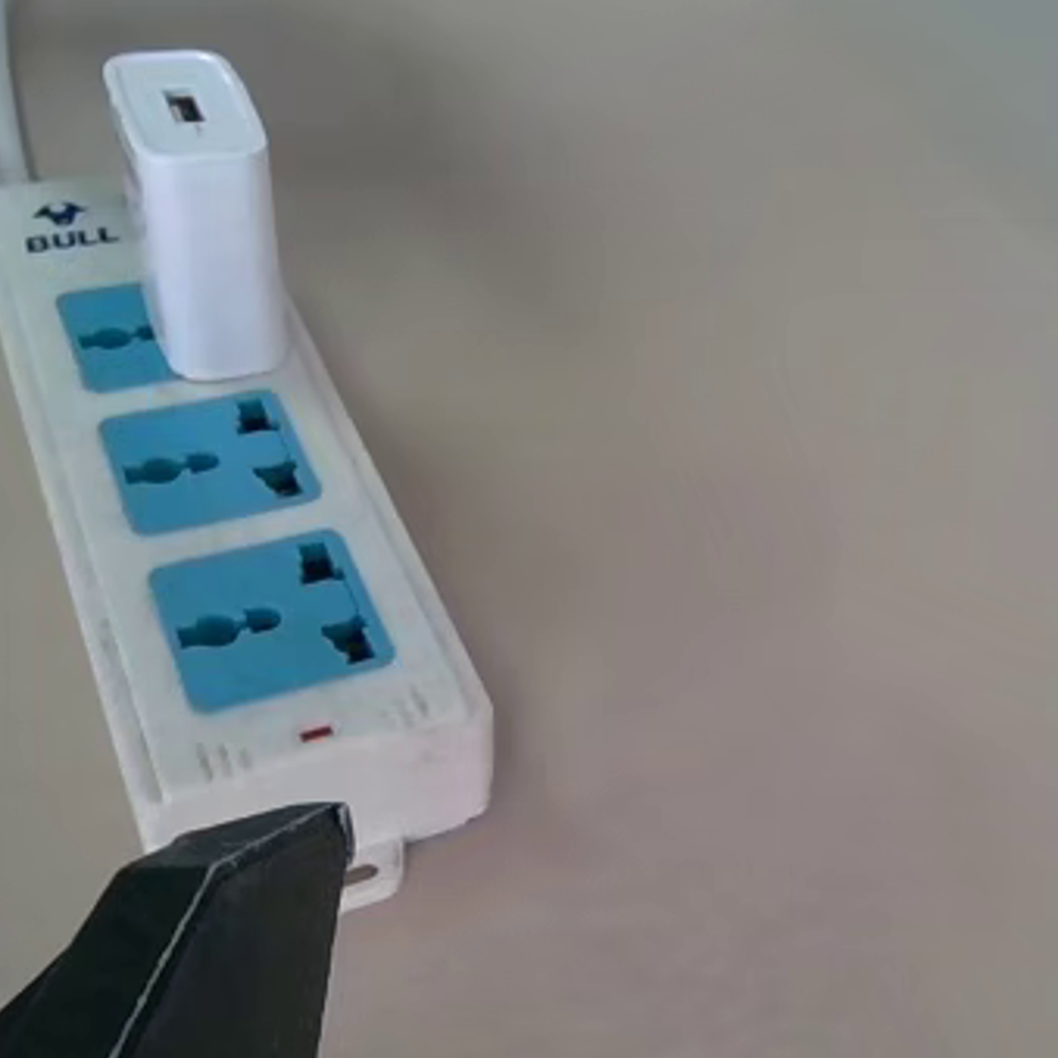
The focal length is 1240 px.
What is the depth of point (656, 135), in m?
0.388
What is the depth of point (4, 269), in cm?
25.2
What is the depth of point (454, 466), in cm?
28.6
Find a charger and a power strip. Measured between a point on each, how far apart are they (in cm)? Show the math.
Charger: pixel (191, 132), depth ≈ 21.3 cm
Power strip: pixel (276, 647), depth ≈ 20.4 cm
Offset across the image ≈ 9.2 cm
Depth offset = 21.3 − 20.4 = 0.9 cm
Total distance = √(offset across the image² + depth offset²) = √(9.2² + 0.9²) = 9.2 cm
